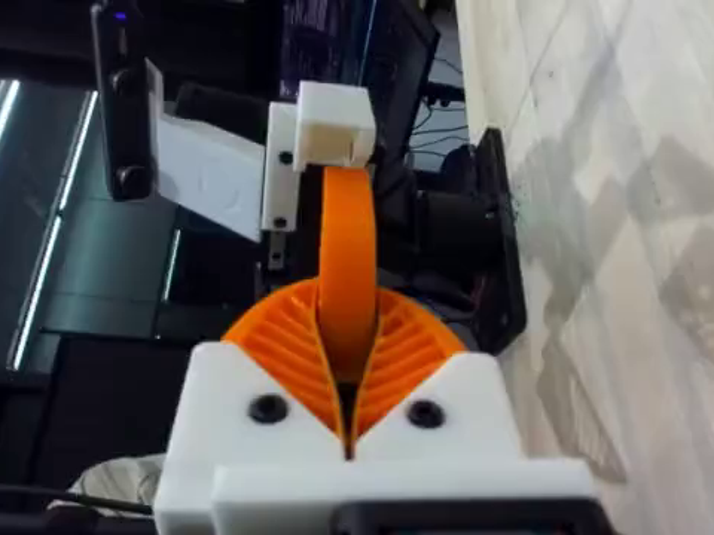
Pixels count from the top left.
what is distance between the surface at x=162, y=43 and the surface at x=295, y=271
(Unit: metres) Tell me briefly.
Answer: Approximately 3.13 meters.
Checking: how far is the surface at x=81, y=281 from my camera right now, in metres? Tell me briefly.
Answer: About 2.82 meters.
Which is at less depth: the surface at x=125, y=375 or the surface at x=295, y=271? Tell me briefly.
Answer: The surface at x=295, y=271, I think.
